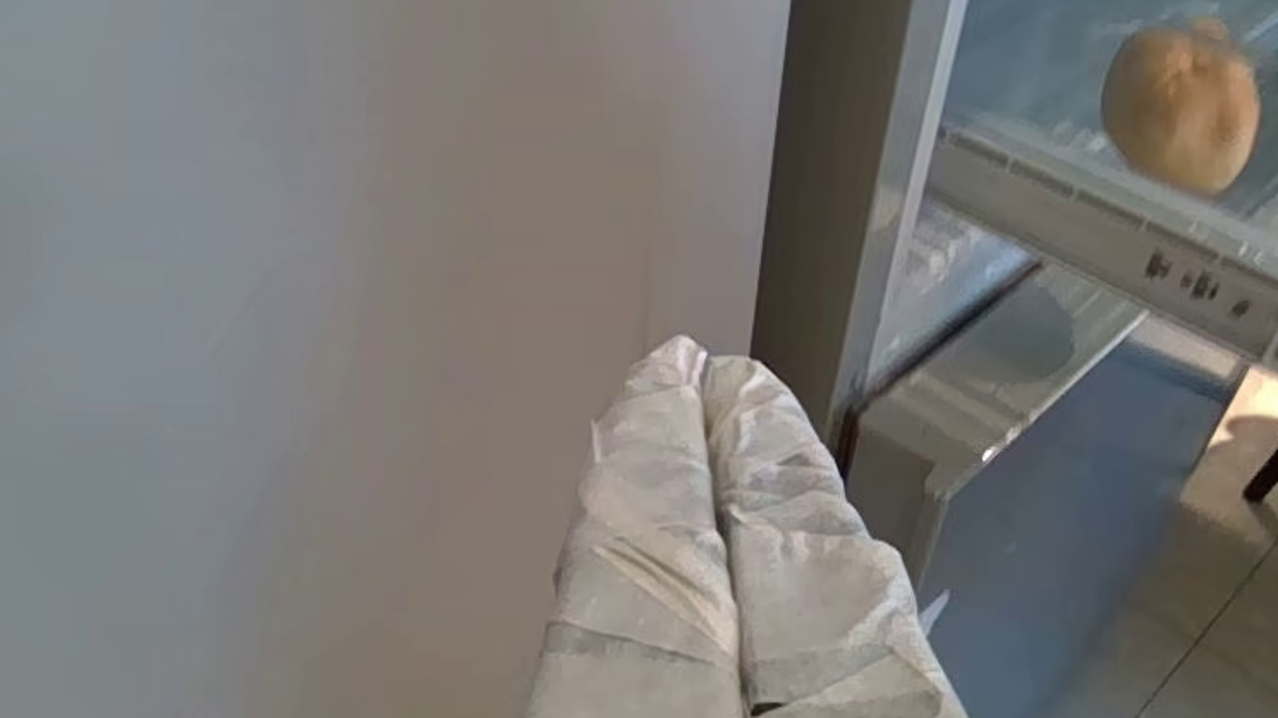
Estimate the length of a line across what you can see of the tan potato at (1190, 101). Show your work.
Physical size ≈ 7.5 cm
Edge pixels: (1109, 74), (1258, 124)
Size in the image = sqrt((1258 - 1109)^2 + (124 - 74)^2) = 157 px
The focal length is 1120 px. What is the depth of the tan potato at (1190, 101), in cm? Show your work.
Depth = focal length * physical size / size in the image = 1120 * 7.5 / 157 = 53.5 cm
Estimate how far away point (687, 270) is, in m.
0.428
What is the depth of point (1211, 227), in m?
0.464
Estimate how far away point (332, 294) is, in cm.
30.5
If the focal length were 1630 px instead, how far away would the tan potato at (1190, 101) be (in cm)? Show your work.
Depth = focal length * physical size / size in the image = 1630 * 7.5 / 157 = 77.9 cm
